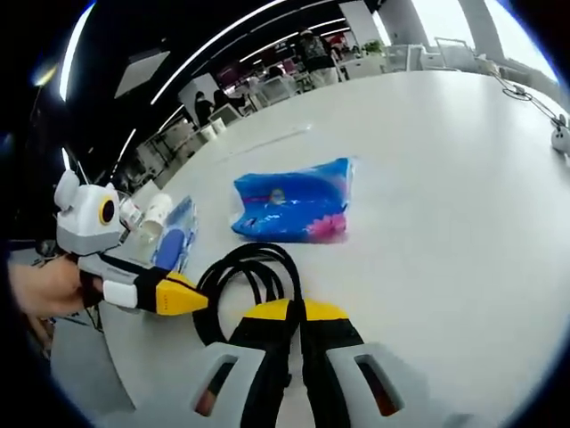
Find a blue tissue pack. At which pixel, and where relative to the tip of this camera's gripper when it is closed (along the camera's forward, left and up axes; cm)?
[290, 201], offset (6.9, 1.5, 7.3)

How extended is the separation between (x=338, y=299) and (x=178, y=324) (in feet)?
0.575

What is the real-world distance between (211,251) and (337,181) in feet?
0.555

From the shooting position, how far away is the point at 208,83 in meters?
4.108

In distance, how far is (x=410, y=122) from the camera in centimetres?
23.1

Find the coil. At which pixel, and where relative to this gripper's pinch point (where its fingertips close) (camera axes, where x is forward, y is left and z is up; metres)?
(253, 251), offset (0.046, 0.050, 0.023)

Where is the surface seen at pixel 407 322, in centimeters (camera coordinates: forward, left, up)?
(8.6, -6.9, -6.4)

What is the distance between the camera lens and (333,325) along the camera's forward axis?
0.077m

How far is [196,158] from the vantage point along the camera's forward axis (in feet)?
2.496

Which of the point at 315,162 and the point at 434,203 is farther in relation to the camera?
the point at 315,162

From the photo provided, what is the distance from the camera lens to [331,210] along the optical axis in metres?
0.162

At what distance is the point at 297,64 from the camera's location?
2.497m

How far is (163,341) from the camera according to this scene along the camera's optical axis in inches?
5.63

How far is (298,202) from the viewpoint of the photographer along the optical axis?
0.190 m

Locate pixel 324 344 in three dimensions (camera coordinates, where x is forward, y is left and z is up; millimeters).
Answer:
(63, -12, -51)

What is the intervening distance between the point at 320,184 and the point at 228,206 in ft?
0.527

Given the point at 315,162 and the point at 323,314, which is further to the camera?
the point at 315,162

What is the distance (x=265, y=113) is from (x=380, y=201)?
0.779 metres

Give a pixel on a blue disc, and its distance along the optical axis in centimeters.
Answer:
[173,236], 27.5 centimeters

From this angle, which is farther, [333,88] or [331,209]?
[333,88]
